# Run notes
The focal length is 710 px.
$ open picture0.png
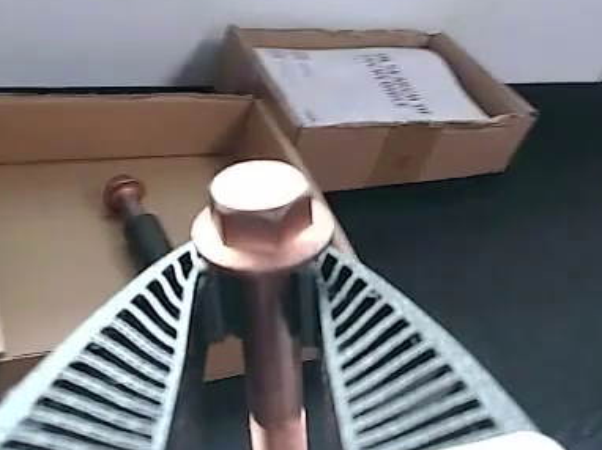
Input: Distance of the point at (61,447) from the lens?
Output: approximately 88 mm
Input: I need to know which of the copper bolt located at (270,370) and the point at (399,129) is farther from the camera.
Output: the point at (399,129)
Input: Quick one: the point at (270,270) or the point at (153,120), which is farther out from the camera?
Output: the point at (153,120)
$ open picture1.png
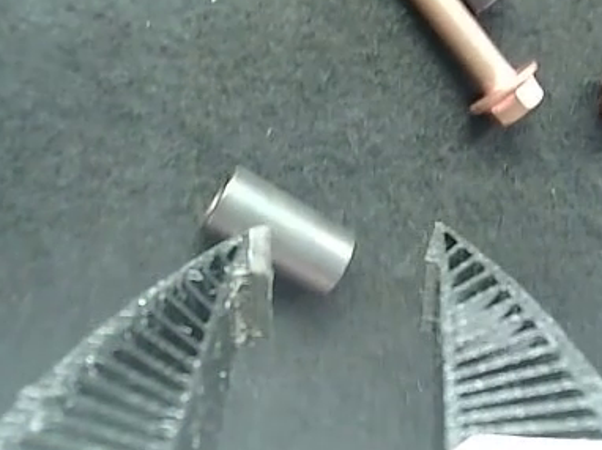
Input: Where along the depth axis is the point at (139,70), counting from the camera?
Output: approximately 170 mm
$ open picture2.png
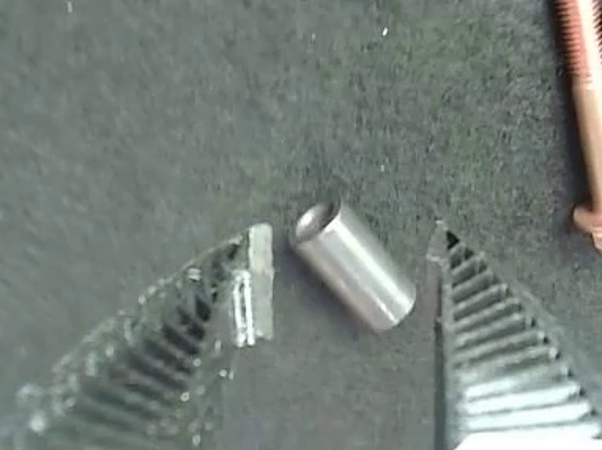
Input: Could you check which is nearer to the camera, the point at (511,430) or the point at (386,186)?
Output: the point at (511,430)
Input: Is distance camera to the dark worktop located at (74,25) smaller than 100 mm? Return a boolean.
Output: false
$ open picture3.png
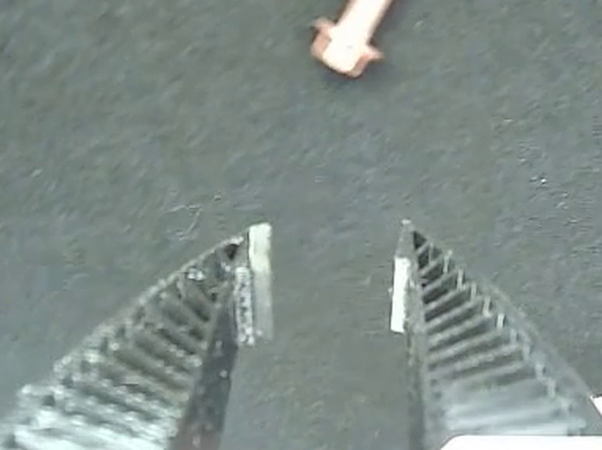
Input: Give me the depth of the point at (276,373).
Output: approximately 245 mm
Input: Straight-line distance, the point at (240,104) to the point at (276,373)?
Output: approximately 94 mm
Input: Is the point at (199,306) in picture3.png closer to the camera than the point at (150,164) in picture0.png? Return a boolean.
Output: true
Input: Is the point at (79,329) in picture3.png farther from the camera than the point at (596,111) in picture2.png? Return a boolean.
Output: true
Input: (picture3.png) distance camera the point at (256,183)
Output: approximately 213 mm
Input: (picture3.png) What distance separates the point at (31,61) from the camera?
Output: approximately 197 mm
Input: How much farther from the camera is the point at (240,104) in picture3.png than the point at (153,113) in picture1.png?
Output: 31 mm
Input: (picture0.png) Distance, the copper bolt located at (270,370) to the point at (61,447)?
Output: approximately 53 mm
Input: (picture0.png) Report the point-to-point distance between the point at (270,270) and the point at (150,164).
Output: approximately 386 mm
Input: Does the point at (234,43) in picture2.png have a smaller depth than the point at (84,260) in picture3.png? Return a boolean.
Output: true
